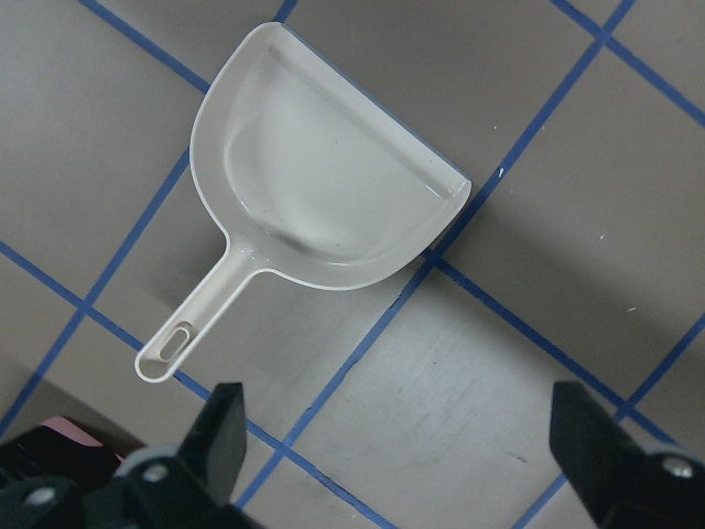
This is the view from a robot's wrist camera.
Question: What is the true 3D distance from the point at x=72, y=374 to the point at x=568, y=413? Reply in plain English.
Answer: distance from the point at x=72, y=374 to the point at x=568, y=413 is roughly 504 millimetres

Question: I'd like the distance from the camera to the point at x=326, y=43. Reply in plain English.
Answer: The z-distance from the camera to the point at x=326, y=43 is 450 millimetres.

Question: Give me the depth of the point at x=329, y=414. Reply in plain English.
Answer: Looking through the camera, the point at x=329, y=414 is about 499 millimetres away.

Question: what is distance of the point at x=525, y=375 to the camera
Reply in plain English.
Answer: The z-distance from the camera to the point at x=525, y=375 is 488 millimetres.

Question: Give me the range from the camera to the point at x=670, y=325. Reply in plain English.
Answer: The point at x=670, y=325 has a depth from the camera of 477 millimetres.

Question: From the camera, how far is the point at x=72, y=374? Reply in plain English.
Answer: The distance from the camera to the point at x=72, y=374 is 501 millimetres.

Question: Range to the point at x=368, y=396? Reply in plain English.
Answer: Relative to the camera, the point at x=368, y=396 sits at a depth of 495 millimetres.

